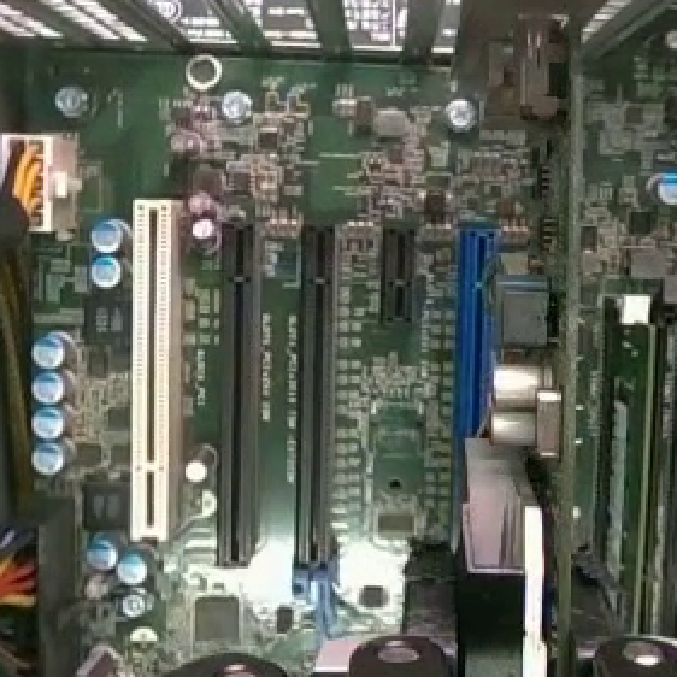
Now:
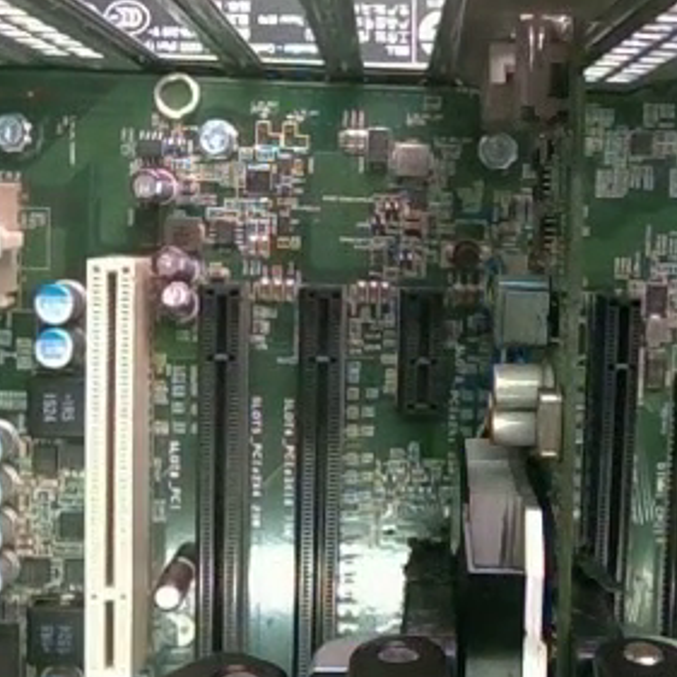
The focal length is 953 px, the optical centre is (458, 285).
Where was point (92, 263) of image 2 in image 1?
[138, 203]
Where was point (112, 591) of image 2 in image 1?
[152, 464]
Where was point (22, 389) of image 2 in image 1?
[79, 307]
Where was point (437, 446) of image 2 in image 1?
[412, 355]
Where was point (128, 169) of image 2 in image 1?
[165, 131]
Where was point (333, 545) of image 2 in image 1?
[329, 433]
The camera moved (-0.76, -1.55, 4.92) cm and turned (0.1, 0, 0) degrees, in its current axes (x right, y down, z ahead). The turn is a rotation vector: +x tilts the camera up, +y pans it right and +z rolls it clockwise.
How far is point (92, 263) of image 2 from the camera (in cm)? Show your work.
In image 1: (138, 203)
Lens distortion: small
Corrected for the turn = (138, 203) rotated by (-0.1, 0, 0) degrees = (138, 205)
Disparity in y = 205 − 263 = -58 px
Pixels from centre = 205 − 285 = -80 px
Depth = (focal length × move down − pixels from centre × move ahead) / disparity = (953 × (-1.55) − (-80) × 4.92) / (-58) = (-1477.15 − (-393.6)) / (-58) = -1083.55 / (-58) = 18.7 cm
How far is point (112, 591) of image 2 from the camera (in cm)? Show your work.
In image 1: (152, 464)
Lens distortion: small
Corrected for the turn = (152, 464) rotated by (-0.1, 0, 0) degrees = (152, 466)
Disparity in y = 466 − 591 = -125 px
Pixels from centre = 466 − 285 = 181 px
Depth = (focal length × move down − pixels from centre × move ahead) / disparity = (953 × (-1.55) − 181 × 4.92) / (-125) = (-1477.15 − 890.52) / (-125) = -2367.67 / (-125) = 18.9 cm
